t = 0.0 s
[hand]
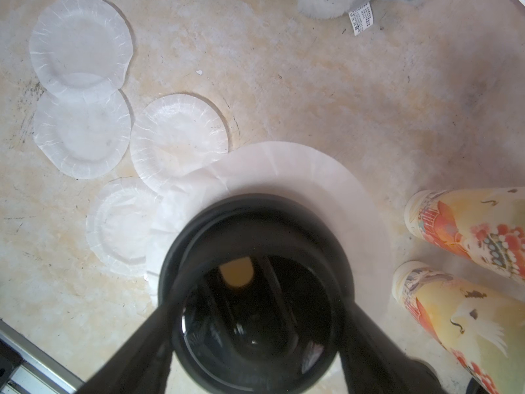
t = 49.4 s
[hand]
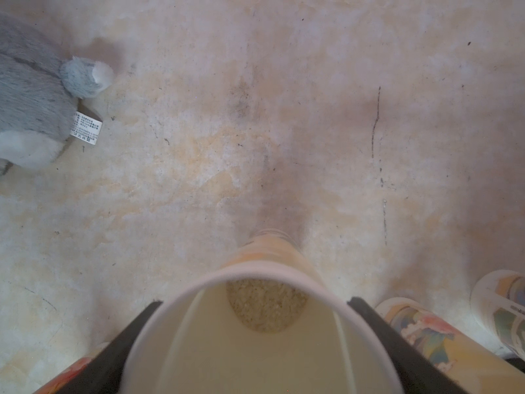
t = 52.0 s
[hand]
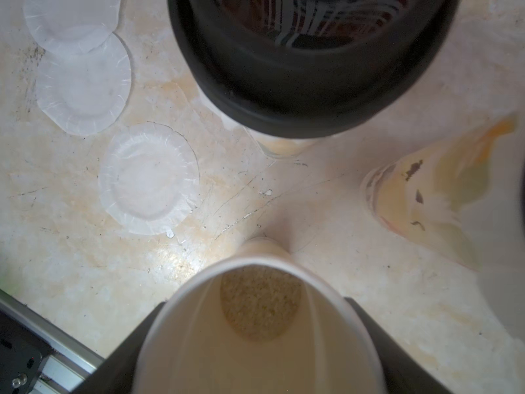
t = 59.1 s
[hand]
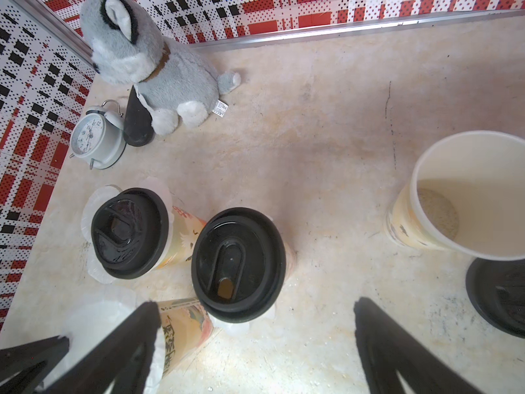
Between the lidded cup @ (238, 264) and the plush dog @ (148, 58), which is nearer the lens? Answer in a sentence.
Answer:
The lidded cup is nearer the lens.
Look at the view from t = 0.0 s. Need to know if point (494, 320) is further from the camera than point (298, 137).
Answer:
No
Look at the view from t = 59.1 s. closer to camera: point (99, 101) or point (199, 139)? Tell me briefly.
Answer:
point (199, 139)
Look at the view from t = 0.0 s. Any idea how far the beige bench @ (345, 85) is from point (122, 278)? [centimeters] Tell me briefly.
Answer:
Just about 36.6 cm.
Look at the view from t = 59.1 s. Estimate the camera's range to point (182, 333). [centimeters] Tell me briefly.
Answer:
Roughly 25.5 cm from the viewpoint.
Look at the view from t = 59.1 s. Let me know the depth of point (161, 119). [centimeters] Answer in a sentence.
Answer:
The depth is 43.5 cm.
